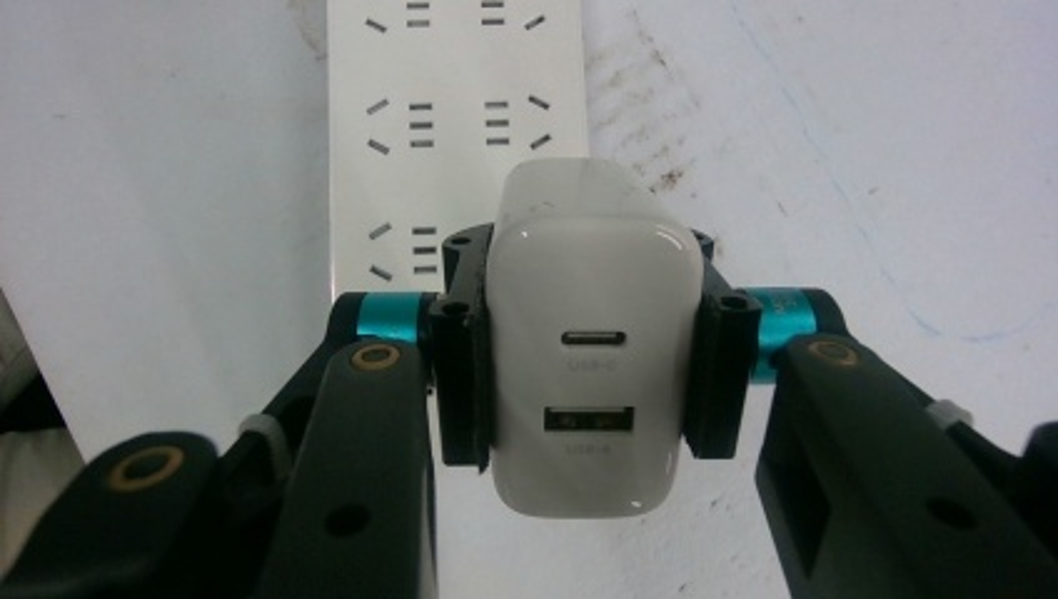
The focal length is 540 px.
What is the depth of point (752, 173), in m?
0.215
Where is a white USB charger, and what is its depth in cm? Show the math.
Position in the image: (587, 363)
Edge pixels: (492, 338), (692, 338)
Span in the image = 692 − 492 = 200 px
Physical span ≈ 3.1 cm
Depth = focal length × physical span ÷ span in the image = 540 × 3.1 ÷ 200 = 8.4 cm
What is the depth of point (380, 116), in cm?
18.0
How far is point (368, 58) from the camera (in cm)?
18.2
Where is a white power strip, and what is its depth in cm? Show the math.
Position in the image: (455, 118)
Edge pixels: (329, 148), (586, 145)
Span in the image = √((586 − 329)² + (148 − 145)²) = 257 px
Physical span ≈ 8.5 cm
Depth = focal length × physical span ÷ span in the image = 540 × 8.5 ÷ 257 = 17.9 cm
